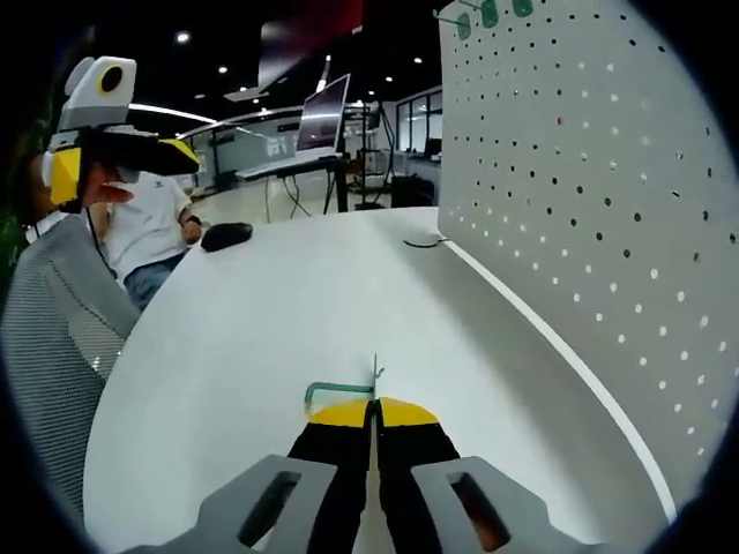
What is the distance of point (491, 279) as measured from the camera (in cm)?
25.4

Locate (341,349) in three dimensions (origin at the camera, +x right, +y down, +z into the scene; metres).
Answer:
(-0.024, 0.047, 0.177)

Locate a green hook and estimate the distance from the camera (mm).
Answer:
(337,387), 147 mm

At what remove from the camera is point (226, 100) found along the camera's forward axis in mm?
3540

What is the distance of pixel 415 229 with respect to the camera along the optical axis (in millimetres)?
393

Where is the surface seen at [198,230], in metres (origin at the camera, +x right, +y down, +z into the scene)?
(-0.663, -0.210, 0.732)

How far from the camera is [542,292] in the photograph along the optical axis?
0.581 ft

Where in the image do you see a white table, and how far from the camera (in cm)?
[289,312], 21.3 cm

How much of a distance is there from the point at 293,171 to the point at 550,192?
562 mm

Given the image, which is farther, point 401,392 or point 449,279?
point 449,279

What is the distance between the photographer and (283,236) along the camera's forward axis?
0.38m

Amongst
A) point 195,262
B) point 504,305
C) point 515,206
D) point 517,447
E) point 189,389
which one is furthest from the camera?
point 195,262

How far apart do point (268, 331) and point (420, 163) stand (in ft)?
8.81

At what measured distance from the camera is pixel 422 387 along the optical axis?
0.479ft

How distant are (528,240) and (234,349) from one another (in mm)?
269

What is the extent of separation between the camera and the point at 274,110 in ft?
14.64

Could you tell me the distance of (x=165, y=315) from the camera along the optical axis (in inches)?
7.95

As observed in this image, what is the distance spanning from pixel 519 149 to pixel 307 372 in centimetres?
25.4

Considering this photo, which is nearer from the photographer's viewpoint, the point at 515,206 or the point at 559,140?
the point at 559,140
